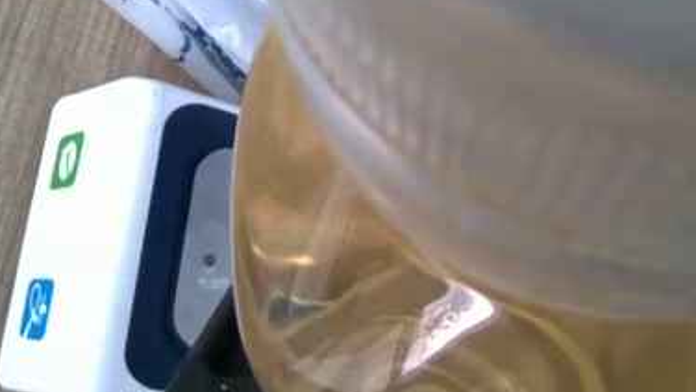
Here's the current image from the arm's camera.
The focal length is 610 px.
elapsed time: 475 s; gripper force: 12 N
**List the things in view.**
A clear amber-tinted container with a pale lid, a white and navy device with green and blue labels, a white item with blue markings, a dark object at the bottom, and a wood-grain surface.

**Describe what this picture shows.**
A close-up of a clear container with a pale lid and an amber tint partly blocks the view of a white and dark navy device on a wood-grain surface.

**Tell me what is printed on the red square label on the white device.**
There is no red square label on the white device; its square labels are green and blue.

**I'd like to know the distance between the spot at pixel (104, 241) and the point at pixel (117, 269). Measure in mm. Roughly is fine.**
around 9 mm

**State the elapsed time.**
475 s

**Check whether the distance from the camera to the point at pixel (117, 269) exceeds 450 mm.**
nope

